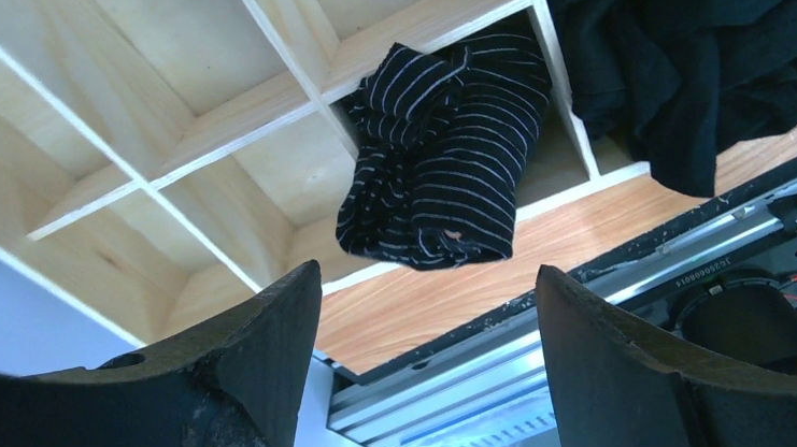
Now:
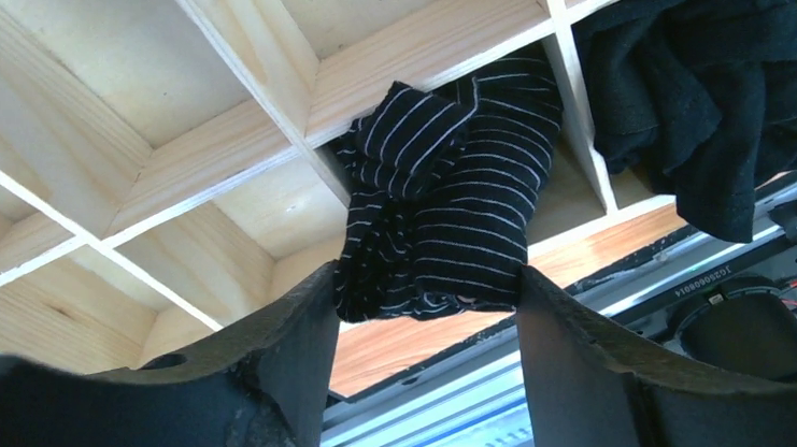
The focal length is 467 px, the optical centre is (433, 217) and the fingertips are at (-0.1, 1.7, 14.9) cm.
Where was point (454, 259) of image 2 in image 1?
[445, 200]
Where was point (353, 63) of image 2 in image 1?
[367, 40]
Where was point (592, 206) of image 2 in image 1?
[578, 174]
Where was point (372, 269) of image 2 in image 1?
[374, 215]
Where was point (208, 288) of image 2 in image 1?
[236, 241]
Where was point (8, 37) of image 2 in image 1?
[86, 12]
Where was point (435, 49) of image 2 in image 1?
[434, 23]
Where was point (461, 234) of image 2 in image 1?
[452, 179]
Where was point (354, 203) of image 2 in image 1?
[361, 155]
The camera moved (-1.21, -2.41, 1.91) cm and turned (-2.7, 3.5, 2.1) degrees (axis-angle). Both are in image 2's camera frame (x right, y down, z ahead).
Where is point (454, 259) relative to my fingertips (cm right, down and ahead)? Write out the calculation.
In image 1: (445, 200)
Lens distortion: small
With the camera's turn undone = (445, 200) rotated by (2.7, -3.5, -2.1) degrees = (415, 178)
Parallax in y = 178 - 259 = -81 px
Pixels from centre = 178 - 217 = -39 px
Depth = (focal length * move down - pixels from centre * move ahead) / parallax = (467 * (-2.41) - (-39) * 1.91) / (-81) = (-1125.47 - (-74.49)) / (-81) = -1050.98 / (-81) = 13.0 cm
Right of the camera = (x - centre x) * depth / focal length = (454 - 433) * 13.0 / 467 = 0.6 cm
Down from the camera = (y - centre y) * depth / focal length = (259 - 217) * 13.0 / 467 = 1.2 cm
From the fingertips = (right, down, depth) - fingertips = (0.6, 1.2, 13.0) - (-0.1, 1.7, 14.9) = (0.7, -0.5, -1.9) cm
Is that point where the fingertips would close? maybe
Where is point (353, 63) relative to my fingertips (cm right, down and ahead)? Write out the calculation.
In image 1: (367, 40)
Lens distortion: small
With the camera's turn undone = (367, 40) rotated by (2.7, -3.5, -2.1) degrees = (329, 15)
Parallax in y = 15 - 63 = -48 px
Pixels from centre = 15 - 217 = -202 px
Depth = (focal length * move down - pixels from centre * move ahead) / parallax = (467 * (-2.41) - (-202) * 1.91) / (-48) = (-1125.47 - (-385.82)) / (-48) = -739.65 / (-48) = 15.4 cm
Right of the camera = (x - centre x) * depth / focal length = (353 - 433) * 15.4 / 467 = -2.6 cm
Down from the camera = (y - centre y) * depth / focal length = (63 - 217) * 15.4 / 467 = -5.1 cm
From the fingertips = (right, down, depth) - fingertips = (-2.6, -5.1, 15.4) - (-0.1, 1.7, 14.9) = (-2.5, -6.8, 0.5) cm
Is that point where the fingertips would close? no
